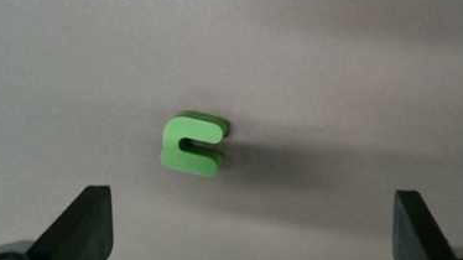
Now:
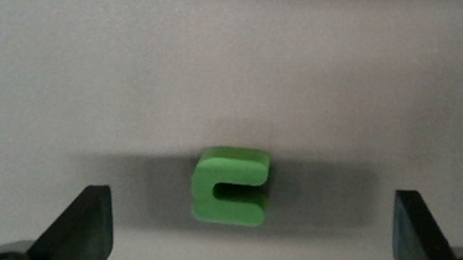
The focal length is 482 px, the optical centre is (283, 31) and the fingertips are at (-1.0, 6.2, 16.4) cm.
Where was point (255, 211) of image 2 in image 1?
[210, 164]
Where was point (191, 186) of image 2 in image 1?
[162, 138]
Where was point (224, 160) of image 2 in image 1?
[191, 120]
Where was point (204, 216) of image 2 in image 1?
[169, 163]
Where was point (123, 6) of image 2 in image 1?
out of view
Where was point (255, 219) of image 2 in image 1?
[209, 171]
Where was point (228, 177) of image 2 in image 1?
[192, 134]
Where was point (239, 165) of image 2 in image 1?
[202, 125]
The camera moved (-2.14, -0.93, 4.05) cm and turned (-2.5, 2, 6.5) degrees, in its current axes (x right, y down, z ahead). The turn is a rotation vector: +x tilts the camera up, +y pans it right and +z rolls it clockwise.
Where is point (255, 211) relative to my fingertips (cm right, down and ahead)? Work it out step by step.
Match in image 1: (210, 164)
Lens distortion: small
With the camera's turn undone = (210, 164) rotated by (2.5, -2, -6.5) degrees = (208, 151)
Shift in y = 151 - 211 = -60 px
Pixels from centre = 151 - 31 = 120 px
Depth = (focal length * move down - pixels from centre * move ahead) / shift = (482 * (-0.93) - 120 * 4.05) / (-60) = (-448.26 - 486) / (-60) = -934.26 / (-60) = 15.6 cm
Right of the camera = (x - centre x) * depth / focal length = (255 - 283) * 15.6 / 482 = -0.9 cm
Down from the camera = (y - centre y) * depth / focal length = (211 - 31) * 15.6 / 482 = 5.8 cm
Offset = (right, down, depth) - fingertips = (-0.9, 5.8, 15.6) - (-1.0, 6.2, 16.4) = (0.1, -0.4, -0.8) cm
Would the fingertips close on that exact spot? yes
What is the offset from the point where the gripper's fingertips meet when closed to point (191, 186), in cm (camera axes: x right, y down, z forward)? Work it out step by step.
Match in image 1: (162, 138)
Lens distortion: small
With the camera's turn undone = (162, 138) rotated by (2.5, -2, -6.5) degrees = (157, 131)
Shift in y = 131 - 186 = -55 px
Pixels from centre = 131 - 31 = 100 px
Depth = (focal length * move down - pixels from centre * move ahead) / shift = (482 * (-0.93) - 100 * 4.05) / (-55) = (-448.26 - 405) / (-55) = -853.26 / (-55) = 15.5 cm
Right of the camera = (x - centre x) * depth / focal length = (191 - 283) * 15.5 / 482 = -3.0 cm
Down from the camera = (y - centre y) * depth / focal length = (186 - 31) * 15.5 / 482 = 5.0 cm
Offset = (right, down, depth) - fingertips = (-3.0, 5.0, 15.5) - (-1.0, 6.2, 16.4) = (-2.0, -1.2, -0.9) cm
Would the fingertips close on that exact spot? maybe
